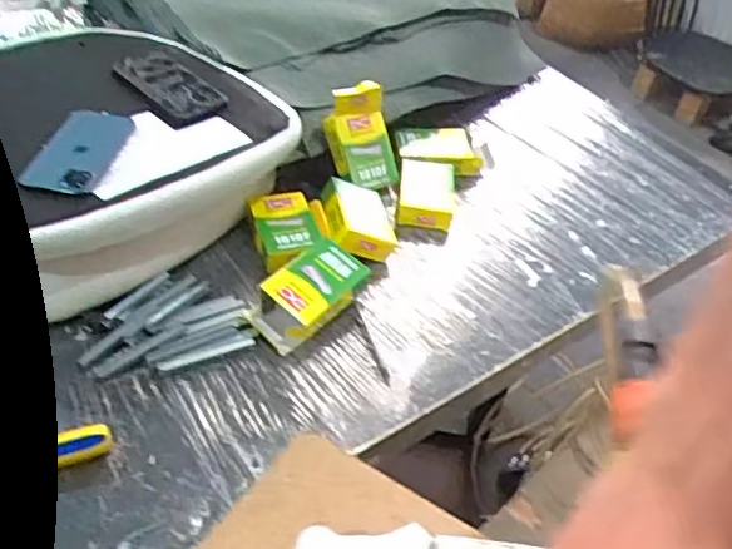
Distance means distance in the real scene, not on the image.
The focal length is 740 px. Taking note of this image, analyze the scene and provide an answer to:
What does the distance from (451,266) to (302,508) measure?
56.5 centimetres

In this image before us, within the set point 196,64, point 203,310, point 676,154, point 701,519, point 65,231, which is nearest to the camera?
point 701,519

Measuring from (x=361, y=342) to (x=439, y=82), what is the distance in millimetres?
532

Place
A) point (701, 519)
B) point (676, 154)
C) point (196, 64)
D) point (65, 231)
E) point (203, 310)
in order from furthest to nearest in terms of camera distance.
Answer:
point (676, 154) → point (196, 64) → point (203, 310) → point (65, 231) → point (701, 519)

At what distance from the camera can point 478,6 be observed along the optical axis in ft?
4.288

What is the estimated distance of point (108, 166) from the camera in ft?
2.768

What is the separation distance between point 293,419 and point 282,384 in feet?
0.156

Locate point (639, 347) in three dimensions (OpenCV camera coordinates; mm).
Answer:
(134, 36, 358)

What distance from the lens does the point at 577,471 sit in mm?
1333

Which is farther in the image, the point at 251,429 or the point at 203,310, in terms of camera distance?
the point at 203,310

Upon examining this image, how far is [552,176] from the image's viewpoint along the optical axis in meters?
1.141

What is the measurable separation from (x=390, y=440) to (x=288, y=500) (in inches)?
13.39

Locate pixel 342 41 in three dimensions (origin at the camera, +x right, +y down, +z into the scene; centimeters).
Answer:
(-3.7, -37.0, 117.1)

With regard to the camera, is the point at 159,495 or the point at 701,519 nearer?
the point at 701,519

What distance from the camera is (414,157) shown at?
1.101 meters

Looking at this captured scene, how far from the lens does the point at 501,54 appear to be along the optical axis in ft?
4.329

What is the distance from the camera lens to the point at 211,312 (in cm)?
85.5

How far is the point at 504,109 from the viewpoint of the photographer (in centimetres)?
130.9

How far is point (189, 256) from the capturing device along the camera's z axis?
0.927 m

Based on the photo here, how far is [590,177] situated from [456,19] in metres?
0.366

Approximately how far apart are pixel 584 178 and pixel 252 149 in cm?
54.2

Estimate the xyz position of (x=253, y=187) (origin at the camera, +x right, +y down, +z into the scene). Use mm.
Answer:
(-146, -113, 957)
